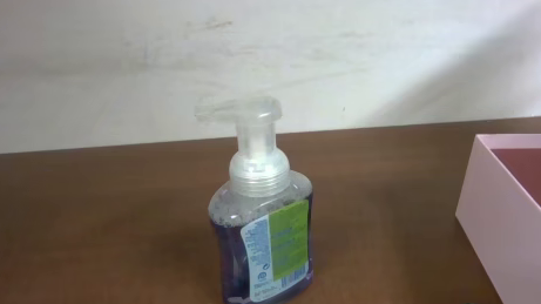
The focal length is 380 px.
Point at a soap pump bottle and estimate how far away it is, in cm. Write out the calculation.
Location: (262, 202)
Edges: (209, 212), (311, 197)
Span in pixels = √((311 − 209)² + (212 − 197)²) = 103 px
Physical span ≈ 7.2 cm
Depth = focal length × physical span ÷ span in pixels = 380 × 7.2 ÷ 103 = 26.6 cm
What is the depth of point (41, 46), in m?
0.529
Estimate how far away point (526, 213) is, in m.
0.260
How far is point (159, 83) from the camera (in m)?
0.566
